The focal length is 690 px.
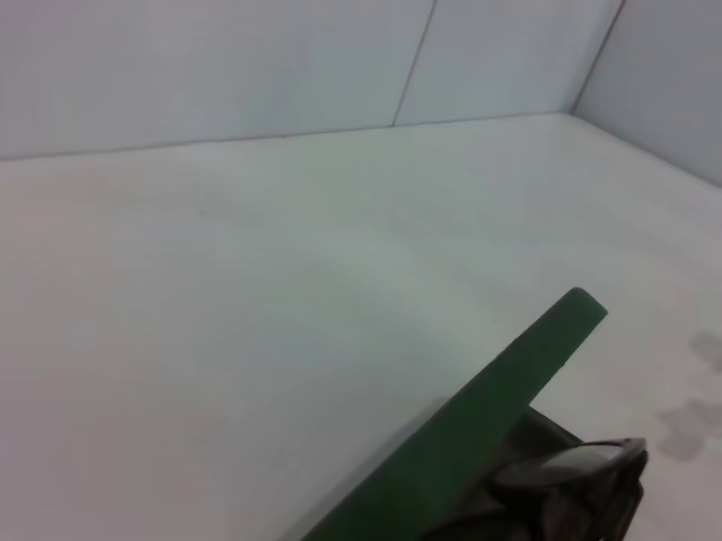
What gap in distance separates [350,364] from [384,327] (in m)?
0.042

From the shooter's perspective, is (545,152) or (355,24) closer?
(355,24)

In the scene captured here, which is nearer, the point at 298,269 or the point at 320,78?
the point at 298,269

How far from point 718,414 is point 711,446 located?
0.119 feet

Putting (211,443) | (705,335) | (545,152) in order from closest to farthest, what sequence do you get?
(211,443) < (705,335) < (545,152)

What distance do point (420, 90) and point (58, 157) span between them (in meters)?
0.339

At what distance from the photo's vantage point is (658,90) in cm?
83.6

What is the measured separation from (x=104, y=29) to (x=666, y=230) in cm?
49.7

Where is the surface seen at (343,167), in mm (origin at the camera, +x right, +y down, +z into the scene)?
(-8, -81, 520)

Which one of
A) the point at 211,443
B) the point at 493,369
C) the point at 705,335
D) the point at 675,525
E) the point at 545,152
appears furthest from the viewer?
the point at 545,152

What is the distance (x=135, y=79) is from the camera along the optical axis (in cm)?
40.6

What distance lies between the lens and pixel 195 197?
41.0 centimetres

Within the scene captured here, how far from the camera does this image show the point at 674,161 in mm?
840

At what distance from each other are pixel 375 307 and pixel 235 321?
0.270 ft

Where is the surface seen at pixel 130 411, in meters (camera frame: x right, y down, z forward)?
(-0.084, 0.052, 0.259)

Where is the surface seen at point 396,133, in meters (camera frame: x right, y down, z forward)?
(0.039, -0.127, 0.621)

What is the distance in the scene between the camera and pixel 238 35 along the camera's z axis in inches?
17.39

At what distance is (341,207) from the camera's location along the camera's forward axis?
0.459 m

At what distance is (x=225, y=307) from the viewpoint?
1.085 ft

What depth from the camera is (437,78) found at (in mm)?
634

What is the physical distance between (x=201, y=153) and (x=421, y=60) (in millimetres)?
236

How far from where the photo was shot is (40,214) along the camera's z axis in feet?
1.146

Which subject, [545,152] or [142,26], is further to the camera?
[545,152]
